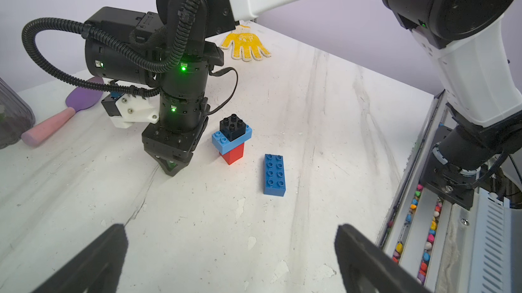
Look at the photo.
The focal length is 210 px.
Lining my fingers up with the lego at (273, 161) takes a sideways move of 68 millimetres to the right.
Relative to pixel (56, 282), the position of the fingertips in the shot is higher.
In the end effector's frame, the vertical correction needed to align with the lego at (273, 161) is 149 millimetres down.
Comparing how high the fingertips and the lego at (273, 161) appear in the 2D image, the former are lower.
